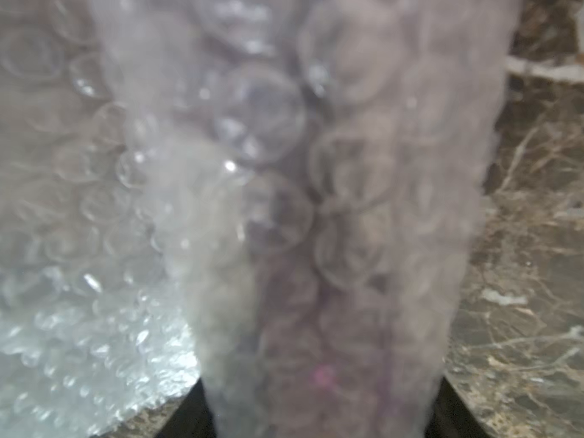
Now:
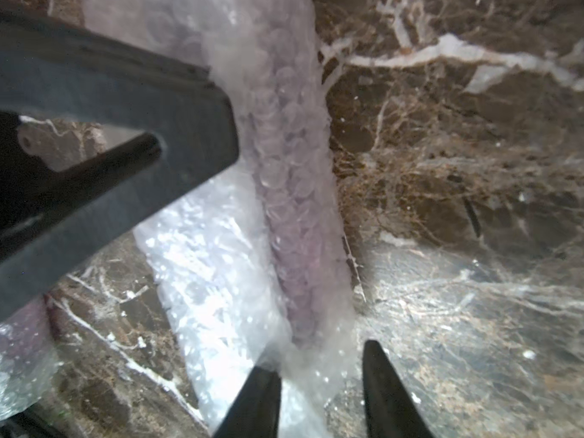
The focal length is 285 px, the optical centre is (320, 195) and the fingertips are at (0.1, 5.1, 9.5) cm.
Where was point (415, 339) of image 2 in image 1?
[497, 392]
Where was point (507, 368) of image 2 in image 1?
out of view
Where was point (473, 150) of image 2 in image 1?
out of view
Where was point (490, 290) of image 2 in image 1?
out of view
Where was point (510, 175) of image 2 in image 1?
out of view
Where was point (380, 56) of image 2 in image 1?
[543, 61]
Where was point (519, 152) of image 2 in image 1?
out of view
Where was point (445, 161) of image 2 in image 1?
out of view
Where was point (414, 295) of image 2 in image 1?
[508, 352]
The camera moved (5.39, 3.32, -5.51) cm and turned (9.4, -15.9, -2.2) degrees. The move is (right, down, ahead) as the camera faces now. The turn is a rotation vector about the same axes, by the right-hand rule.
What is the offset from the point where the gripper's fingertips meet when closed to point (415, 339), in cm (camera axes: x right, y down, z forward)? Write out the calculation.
Same point in image 1: (497, 392)
Lens distortion: small
Corrected for the turn = (497, 392) rotated by (-9.4, 15.9, 2.2) degrees = (671, 560)
Shift in x = 671 − 415 = 256 px
Pixels from centre = 671 − 320 = 351 px
Depth = (focal length × move right − pixels from centre × move ahead) / shift = (285 × 5.39 − 351 × (-5.51)) / 256 = (1536.15 − (-1934.01)) / 256 = 3470.16 / 256 = 13.6 cm
Right of the camera ≈ 4.5 cm
Down from the camera ≈ 6.4 cm
From the fingertips = (right, down, depth) − fingertips = (4.5, 6.4, 13.6) − (0.1, 5.1, 9.5) = (4.4, 1.3, 4.1) cm
Between the fingers? no
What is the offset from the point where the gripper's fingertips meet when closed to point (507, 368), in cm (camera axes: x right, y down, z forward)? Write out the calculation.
Same point in image 1: out of view, so can't triangulate
Depth by eye ≈ 12.3 cm
Right of the camera ≈ 8.1 cm
Down from the camera ≈ 7.0 cm
From the fingertips = (right, down, depth) − fingertips = (8.1, 7.0, 12.3) − (0.1, 5.1, 9.5) = (8.0, 1.9, 2.8) cm
Between the fingers? no
